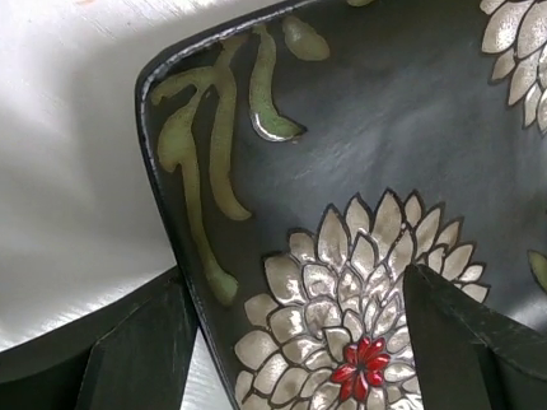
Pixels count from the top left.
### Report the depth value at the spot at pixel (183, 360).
0.134 m

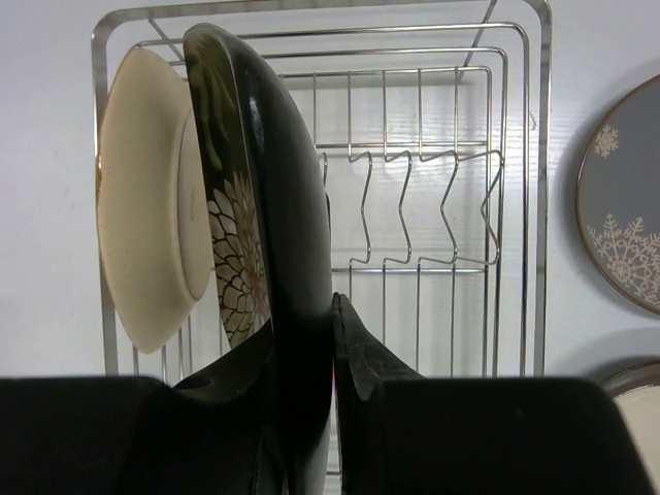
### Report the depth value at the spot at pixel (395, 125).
0.372 m

